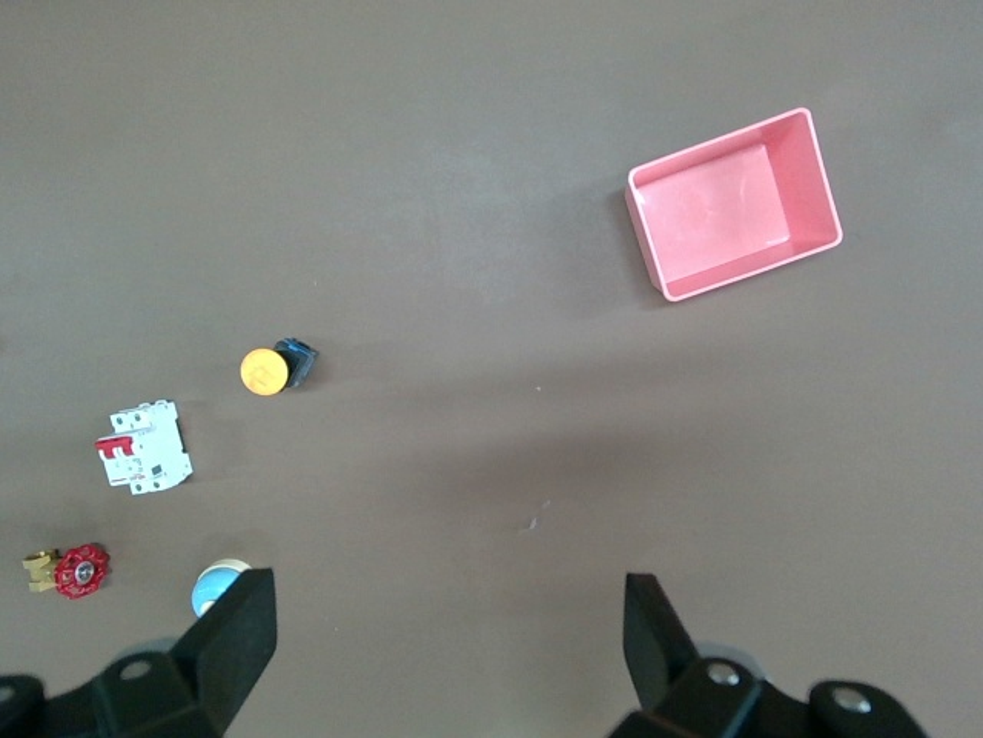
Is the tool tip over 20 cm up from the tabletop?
Yes.
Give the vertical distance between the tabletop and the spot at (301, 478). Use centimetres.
0.0 cm.
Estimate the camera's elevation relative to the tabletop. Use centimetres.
55.0 cm.
